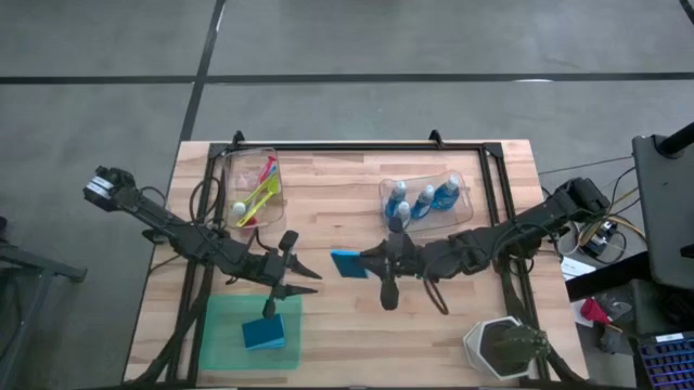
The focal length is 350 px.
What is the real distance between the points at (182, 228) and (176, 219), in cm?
2.2
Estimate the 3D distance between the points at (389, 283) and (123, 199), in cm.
54.7
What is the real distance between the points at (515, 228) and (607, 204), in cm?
18.6
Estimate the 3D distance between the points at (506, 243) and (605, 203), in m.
0.208
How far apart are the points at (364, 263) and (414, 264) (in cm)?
10.6
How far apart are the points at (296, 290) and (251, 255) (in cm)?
12.0
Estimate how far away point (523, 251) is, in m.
0.879
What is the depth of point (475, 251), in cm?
65.6
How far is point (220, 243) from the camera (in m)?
0.643
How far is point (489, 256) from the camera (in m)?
0.649
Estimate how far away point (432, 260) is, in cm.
59.8
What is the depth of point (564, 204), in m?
0.634
